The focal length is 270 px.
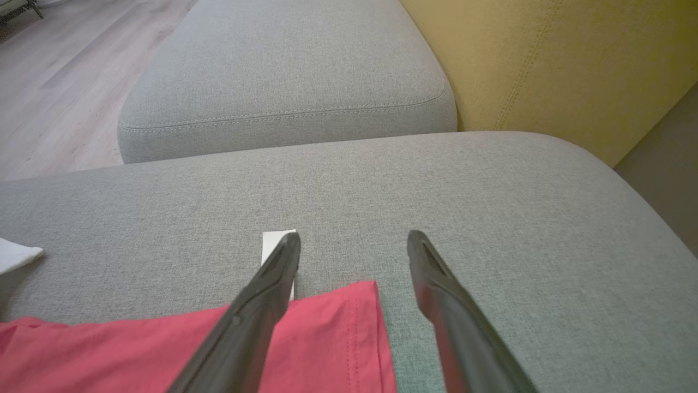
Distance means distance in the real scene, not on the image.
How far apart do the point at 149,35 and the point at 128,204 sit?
1.83 m

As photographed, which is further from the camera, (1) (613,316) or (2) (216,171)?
(2) (216,171)

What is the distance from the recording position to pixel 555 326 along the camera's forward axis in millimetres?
168

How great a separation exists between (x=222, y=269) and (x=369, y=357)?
116 millimetres

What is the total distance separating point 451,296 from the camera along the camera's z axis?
0.252 ft

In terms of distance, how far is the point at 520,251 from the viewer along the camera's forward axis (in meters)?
0.20

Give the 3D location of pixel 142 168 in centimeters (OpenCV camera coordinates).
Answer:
(-22.0, -5.3, 28.0)

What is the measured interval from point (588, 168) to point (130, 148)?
0.60m

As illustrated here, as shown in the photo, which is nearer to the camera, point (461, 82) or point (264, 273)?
point (264, 273)

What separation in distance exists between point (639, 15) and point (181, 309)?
519 millimetres

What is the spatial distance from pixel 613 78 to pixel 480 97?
0.16 m

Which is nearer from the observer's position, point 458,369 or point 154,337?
point 458,369

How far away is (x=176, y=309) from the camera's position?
173 mm

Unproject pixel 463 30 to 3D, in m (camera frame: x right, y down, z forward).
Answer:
(0.184, -0.302, 0.423)

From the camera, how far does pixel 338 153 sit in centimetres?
28.4

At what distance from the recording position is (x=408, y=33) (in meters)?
0.50

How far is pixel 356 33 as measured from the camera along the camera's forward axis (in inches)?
18.72

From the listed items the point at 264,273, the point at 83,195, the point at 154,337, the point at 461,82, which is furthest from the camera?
the point at 461,82

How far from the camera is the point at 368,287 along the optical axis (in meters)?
0.17

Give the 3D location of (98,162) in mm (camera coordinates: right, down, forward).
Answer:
(-813, -180, 844)

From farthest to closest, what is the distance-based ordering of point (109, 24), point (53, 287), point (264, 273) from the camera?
point (109, 24) > point (53, 287) > point (264, 273)

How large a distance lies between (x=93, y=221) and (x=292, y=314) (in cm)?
20.4

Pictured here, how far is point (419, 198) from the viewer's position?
23.4cm
